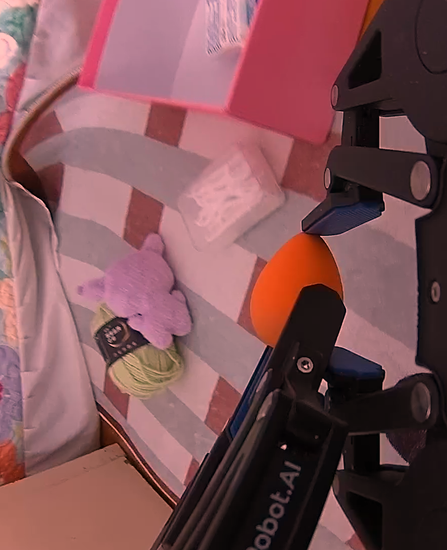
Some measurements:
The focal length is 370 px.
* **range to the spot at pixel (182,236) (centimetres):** 39
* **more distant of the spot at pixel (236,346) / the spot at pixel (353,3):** spot at pixel (236,346)
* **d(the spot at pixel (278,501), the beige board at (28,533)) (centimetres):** 51
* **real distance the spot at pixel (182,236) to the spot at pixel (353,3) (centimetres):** 28
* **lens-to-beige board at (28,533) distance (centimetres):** 37
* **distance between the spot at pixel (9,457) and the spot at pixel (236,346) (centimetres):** 45
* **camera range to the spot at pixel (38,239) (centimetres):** 51
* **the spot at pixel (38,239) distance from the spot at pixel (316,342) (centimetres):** 51
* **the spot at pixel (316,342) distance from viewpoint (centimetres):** 11
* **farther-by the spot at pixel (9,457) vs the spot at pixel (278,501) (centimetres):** 42
